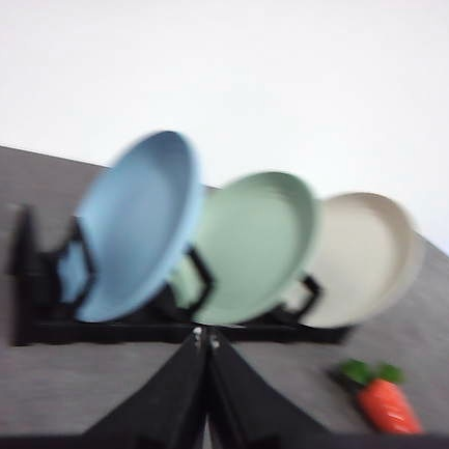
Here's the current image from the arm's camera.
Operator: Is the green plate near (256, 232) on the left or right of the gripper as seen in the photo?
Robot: It's right for the green plate near (256, 232).
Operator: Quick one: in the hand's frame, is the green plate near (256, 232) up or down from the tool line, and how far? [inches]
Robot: The up/down move of the end effector in its own frame that lines it up with the green plate near (256, 232) is 4.0 inches down.
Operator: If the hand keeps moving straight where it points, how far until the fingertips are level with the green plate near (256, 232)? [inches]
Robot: Roughly 15.8 inches ahead of the tips.
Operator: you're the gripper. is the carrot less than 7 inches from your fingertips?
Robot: no
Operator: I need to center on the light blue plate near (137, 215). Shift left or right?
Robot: left
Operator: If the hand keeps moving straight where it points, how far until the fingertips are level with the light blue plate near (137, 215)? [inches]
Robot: Looks like 13.6 inches.
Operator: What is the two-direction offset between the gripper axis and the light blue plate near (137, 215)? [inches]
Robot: The gripper should go 2.7 inches to the left and 2.5 inches down.
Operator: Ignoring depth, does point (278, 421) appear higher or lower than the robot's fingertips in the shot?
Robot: In the shot, point (278, 421) appears lower than the robot's fingertips.
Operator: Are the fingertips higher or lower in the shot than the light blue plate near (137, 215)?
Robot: The fingertips are lower in the shot.
